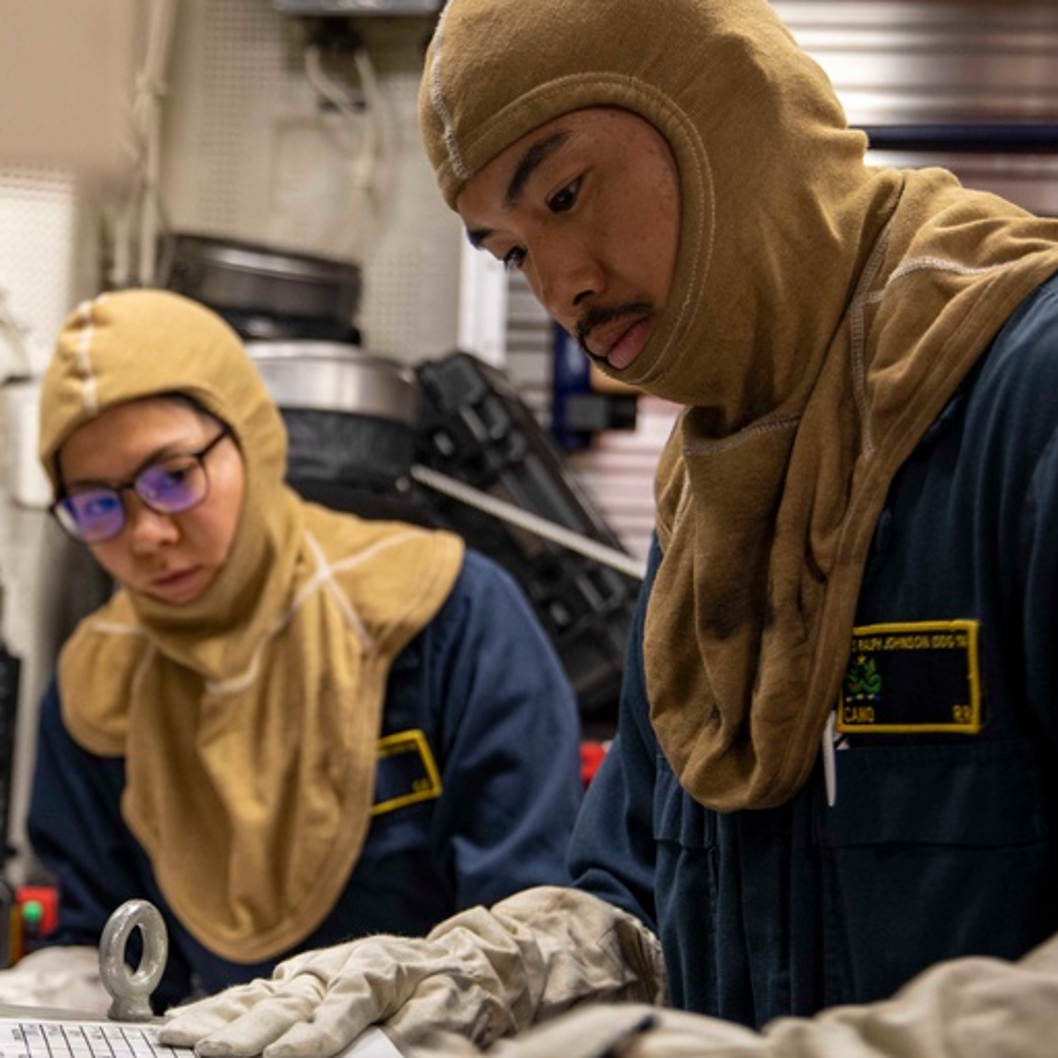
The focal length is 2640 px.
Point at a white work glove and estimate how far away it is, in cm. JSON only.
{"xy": [433, 982], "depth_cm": 143.3}
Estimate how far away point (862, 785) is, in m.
1.29
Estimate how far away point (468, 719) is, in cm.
204.8
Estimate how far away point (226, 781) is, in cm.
210.0
